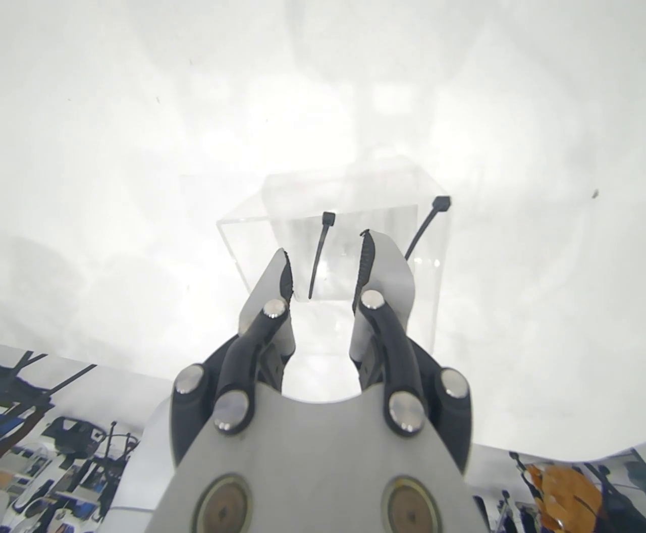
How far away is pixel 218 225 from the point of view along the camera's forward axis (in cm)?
14.7

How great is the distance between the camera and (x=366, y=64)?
0.298 ft

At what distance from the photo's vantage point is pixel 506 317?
15.5 centimetres

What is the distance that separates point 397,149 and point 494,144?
0.042m

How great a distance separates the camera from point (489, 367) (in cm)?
18.8

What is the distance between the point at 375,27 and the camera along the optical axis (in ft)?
0.276

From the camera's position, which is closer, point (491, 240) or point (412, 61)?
point (412, 61)

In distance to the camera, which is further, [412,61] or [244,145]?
[244,145]

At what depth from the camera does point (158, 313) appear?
0.217 metres

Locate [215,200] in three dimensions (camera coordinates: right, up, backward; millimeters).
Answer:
(-75, 30, -137)

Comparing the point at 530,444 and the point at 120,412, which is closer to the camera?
the point at 530,444

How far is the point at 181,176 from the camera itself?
13.1cm

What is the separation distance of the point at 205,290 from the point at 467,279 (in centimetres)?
20.1

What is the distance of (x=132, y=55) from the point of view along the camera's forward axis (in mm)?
99

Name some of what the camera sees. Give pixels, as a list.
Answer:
- clear block [349,202]

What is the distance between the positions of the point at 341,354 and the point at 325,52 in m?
0.211

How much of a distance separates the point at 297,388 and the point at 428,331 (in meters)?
0.172

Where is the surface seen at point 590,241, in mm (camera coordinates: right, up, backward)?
(132, 5, -118)
